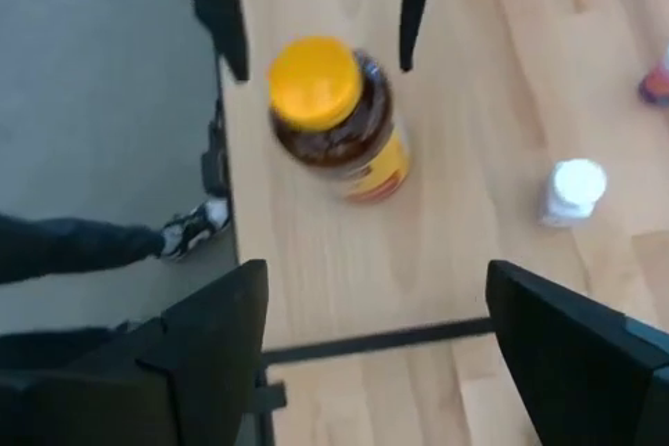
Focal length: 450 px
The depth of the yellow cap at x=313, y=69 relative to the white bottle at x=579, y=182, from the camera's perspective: closer.
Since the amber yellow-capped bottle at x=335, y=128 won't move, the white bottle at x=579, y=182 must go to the left in the image to meet it.
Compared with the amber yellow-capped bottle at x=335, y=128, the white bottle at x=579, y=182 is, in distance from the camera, farther.
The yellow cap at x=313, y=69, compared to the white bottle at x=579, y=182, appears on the left side in the image.
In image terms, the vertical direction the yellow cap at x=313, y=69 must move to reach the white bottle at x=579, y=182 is down.
